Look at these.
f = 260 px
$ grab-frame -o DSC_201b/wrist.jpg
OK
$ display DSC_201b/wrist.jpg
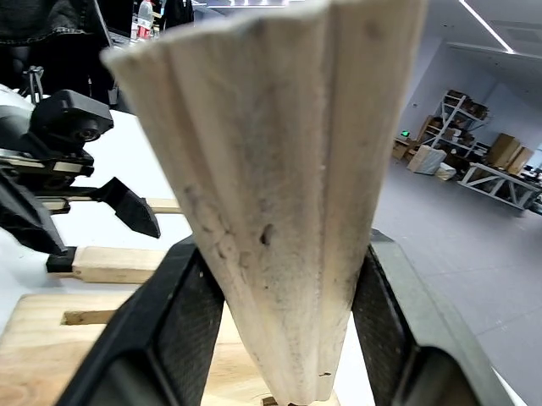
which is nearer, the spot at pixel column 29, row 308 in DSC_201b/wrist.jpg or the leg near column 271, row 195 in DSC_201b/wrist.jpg The leg near column 271, row 195 in DSC_201b/wrist.jpg
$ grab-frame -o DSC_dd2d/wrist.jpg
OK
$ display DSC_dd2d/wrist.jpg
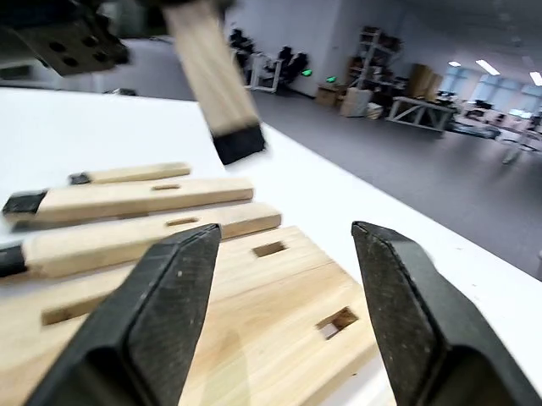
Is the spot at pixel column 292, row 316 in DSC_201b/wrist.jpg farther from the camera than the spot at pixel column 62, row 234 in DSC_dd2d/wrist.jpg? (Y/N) N
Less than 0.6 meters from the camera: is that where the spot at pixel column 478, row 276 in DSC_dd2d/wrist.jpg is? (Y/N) Y
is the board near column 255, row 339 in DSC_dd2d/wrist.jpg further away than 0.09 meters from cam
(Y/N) Y
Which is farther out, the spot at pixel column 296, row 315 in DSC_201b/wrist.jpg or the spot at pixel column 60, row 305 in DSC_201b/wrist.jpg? The spot at pixel column 60, row 305 in DSC_201b/wrist.jpg
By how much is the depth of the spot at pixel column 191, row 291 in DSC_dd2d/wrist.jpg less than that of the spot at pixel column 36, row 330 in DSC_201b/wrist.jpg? 0.116 meters
